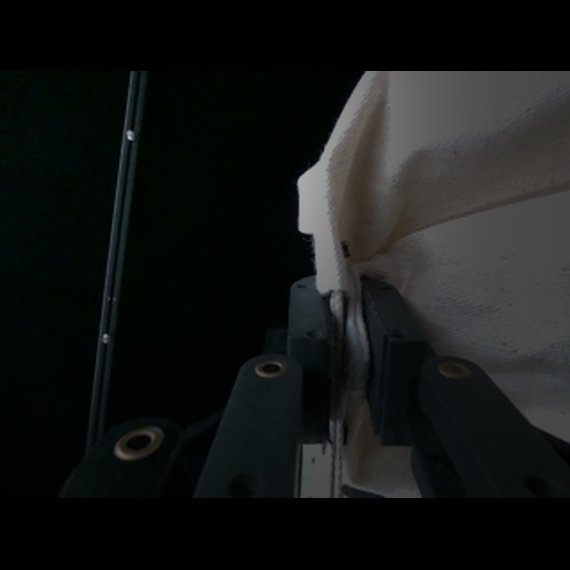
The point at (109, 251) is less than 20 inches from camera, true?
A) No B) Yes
A)
